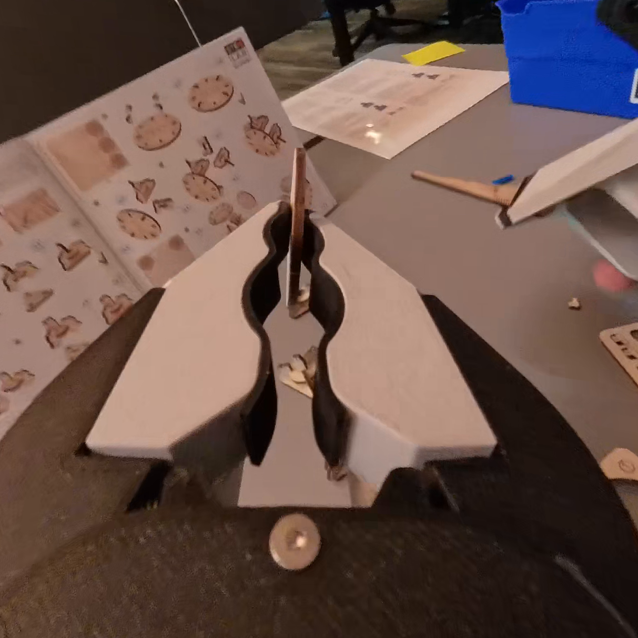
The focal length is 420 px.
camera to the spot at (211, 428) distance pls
0.070 m.
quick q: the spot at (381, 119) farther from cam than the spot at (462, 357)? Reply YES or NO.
YES.
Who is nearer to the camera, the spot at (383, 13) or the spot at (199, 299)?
The spot at (199, 299).
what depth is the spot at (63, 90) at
0.273 m.
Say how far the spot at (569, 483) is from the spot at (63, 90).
0.353 m.
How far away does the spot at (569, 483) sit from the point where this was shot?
0.066 m.
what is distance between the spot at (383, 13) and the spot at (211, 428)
3.701 m.
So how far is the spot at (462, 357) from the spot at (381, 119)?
0.486 m.
